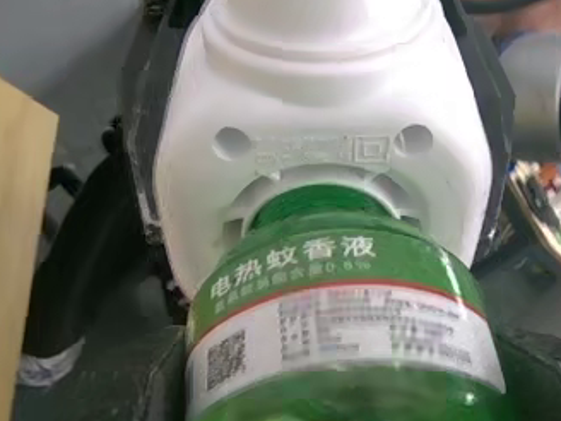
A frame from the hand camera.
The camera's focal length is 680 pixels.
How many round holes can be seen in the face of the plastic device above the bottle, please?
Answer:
Two round holes
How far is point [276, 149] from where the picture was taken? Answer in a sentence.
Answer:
The distance between the lens and point [276, 149] is 0.099 metres.
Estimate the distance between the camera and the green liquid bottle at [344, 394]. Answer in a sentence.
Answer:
From where the picture was taken, the green liquid bottle at [344, 394] is about 0.070 metres away.
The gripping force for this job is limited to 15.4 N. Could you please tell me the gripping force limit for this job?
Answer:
The gripping force limit is 15.4 N.
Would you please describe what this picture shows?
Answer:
It shows a green bottle with Chinese writing and a printed label, its neck set against a white plastic device, with dark gripper parts on either side and a blurry background.
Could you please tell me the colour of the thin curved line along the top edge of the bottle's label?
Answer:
The thin curved line is red.
